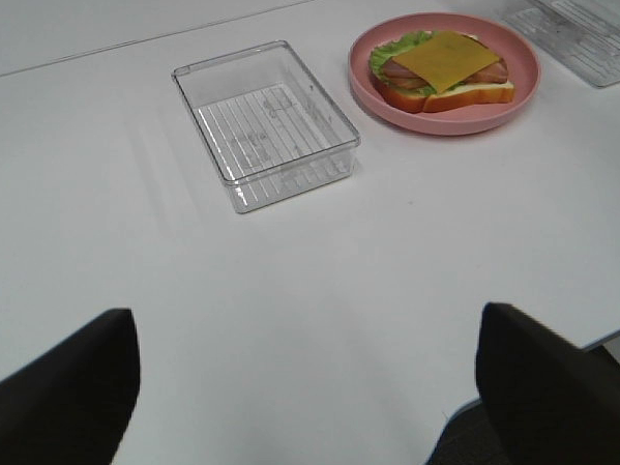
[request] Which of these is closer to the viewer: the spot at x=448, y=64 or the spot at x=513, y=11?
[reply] spot at x=448, y=64
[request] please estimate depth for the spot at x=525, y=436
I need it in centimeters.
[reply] 10.2
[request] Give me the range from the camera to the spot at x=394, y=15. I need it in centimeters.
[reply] 69.2
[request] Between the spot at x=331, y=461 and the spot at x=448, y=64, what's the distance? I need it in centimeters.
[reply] 41.6
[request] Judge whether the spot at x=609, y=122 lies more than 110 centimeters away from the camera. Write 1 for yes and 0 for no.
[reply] 0
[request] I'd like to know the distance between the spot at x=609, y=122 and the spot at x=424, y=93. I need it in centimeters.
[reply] 19.6
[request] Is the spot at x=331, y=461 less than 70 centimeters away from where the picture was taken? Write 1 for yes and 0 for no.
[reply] 1
